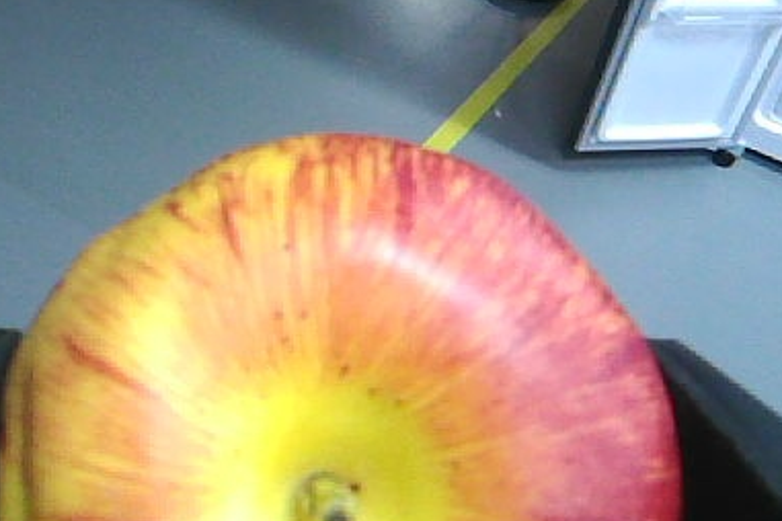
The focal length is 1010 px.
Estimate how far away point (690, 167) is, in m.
2.139
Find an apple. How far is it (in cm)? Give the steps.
Position in the image: (337, 423)
Edge pixels: (5, 406), (668, 406)
Apparent size = 668 - 5 = 663 px
Real size ≈ 6.6 cm
Distance = focal length · real size / apparent size = 1010 · 6.6 / 663 = 10.1 cm
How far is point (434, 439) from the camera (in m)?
0.098
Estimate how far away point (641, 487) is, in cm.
9.7
